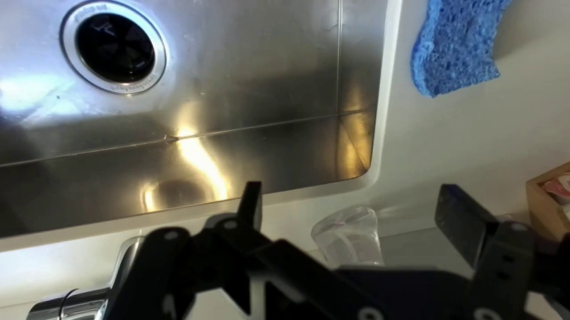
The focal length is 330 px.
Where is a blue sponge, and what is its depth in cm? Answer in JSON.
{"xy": [452, 62], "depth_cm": 26.7}
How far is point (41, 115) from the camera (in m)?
0.443
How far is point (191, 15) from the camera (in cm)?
39.1
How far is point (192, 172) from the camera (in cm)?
45.1
